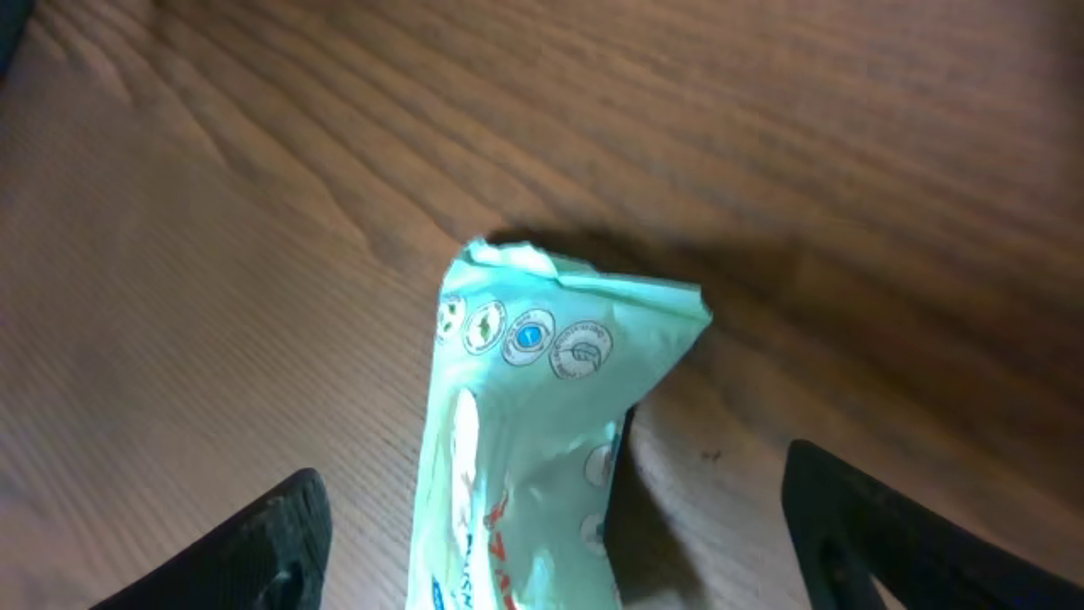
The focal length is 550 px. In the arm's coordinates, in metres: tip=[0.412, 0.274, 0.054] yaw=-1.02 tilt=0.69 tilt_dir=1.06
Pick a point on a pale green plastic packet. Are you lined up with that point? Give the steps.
Pale green plastic packet: at (563, 338)
Where the gripper would land if lowered vertically: (580, 482)
Offset right in the picture ~ 0.000 m
Offset up in the picture ~ 0.031 m
Picture right, in the arm's axes = (cos(yaw), sin(yaw)) = (cos(-1.02), sin(-1.02)) = (0.523, -0.852)
Picture up, in the arm's axes = (-sin(yaw), cos(yaw)) = (0.852, 0.523)
Move = offset right * picture right + offset up * picture up = 0.000 * (0.523, -0.852) + 0.031 * (0.852, 0.523) = (0.026, 0.016) m
Goal = tip + move = (0.412, 0.274) + (0.026, 0.016) = (0.438, 0.290) m
Distance to move = sqrt(0.026**2 + 0.016**2) = 0.031 m
Lined up (within 0.02 m)? 0.031 >= 0.02, so no
